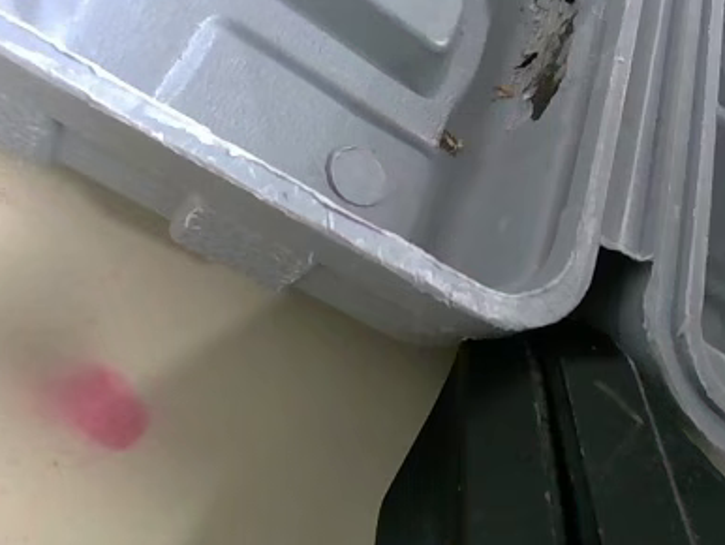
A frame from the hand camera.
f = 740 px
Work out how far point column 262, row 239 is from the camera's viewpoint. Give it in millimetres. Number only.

74

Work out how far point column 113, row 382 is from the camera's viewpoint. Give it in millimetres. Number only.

77

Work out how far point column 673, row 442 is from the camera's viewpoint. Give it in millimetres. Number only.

67

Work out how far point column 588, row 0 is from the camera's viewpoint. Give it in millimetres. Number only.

101

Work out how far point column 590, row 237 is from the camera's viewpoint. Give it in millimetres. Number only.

78

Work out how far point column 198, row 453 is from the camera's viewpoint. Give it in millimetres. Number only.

78

